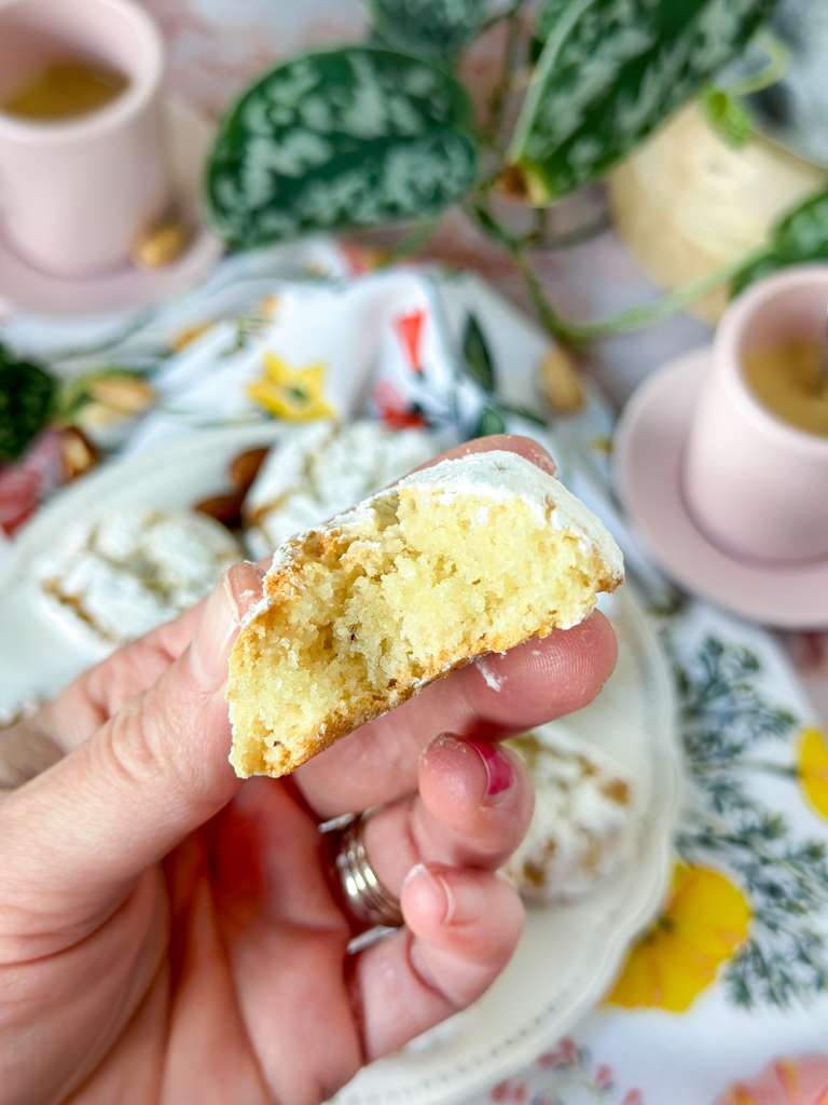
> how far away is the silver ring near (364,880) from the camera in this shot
9 inches
